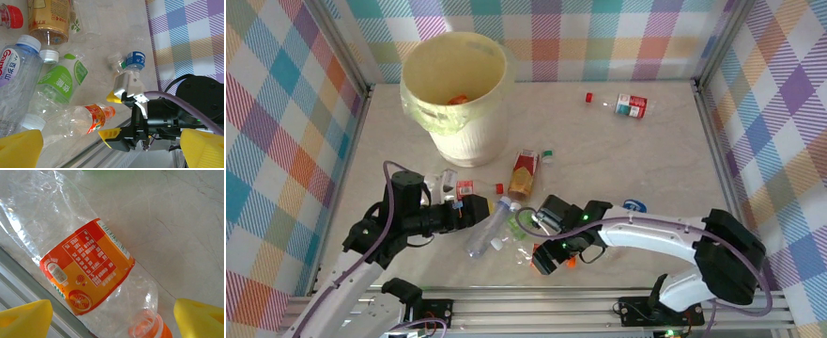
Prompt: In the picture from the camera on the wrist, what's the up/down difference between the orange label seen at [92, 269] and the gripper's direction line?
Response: Roughly 3.0 cm up.

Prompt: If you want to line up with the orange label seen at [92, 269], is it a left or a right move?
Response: Easy: left.

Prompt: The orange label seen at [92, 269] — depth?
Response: It's roughly 7.8 cm from the lens.

